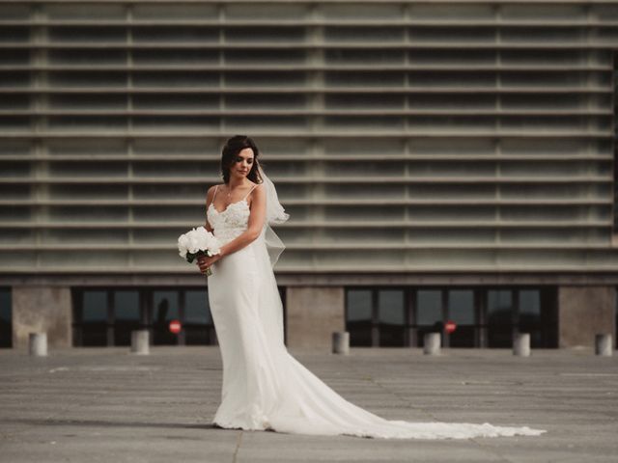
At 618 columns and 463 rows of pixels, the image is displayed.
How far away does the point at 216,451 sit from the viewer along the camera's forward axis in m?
9.27

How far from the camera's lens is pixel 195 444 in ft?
32.1

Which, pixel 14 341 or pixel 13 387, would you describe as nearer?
pixel 13 387

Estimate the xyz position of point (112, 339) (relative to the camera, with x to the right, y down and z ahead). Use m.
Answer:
(-7.39, 4.05, 47.47)

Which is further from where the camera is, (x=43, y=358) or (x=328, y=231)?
(x=328, y=231)

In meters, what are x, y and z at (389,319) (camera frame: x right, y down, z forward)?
(3.05, 3.34, 47.78)

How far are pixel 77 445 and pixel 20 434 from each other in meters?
1.15

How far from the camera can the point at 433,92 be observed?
4628 centimetres

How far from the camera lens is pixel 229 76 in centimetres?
4644

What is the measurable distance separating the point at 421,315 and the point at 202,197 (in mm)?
9444

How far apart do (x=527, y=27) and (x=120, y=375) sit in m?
28.4

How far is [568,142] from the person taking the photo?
46688 millimetres

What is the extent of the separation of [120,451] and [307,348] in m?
35.7

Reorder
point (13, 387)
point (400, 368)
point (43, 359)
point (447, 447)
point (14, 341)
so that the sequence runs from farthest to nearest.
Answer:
point (14, 341) → point (43, 359) → point (400, 368) → point (13, 387) → point (447, 447)

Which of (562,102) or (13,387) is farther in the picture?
(562,102)

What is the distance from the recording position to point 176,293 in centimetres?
4788

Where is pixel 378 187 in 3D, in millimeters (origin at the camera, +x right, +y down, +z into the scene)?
(2549, -1622, 46594)

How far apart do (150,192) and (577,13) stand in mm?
17023

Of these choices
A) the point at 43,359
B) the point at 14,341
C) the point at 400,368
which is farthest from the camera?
the point at 14,341

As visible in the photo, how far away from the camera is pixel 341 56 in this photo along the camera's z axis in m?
46.3

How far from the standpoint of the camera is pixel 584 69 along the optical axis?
4616 cm

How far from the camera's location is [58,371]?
24.0 meters

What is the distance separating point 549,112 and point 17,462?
39.6m
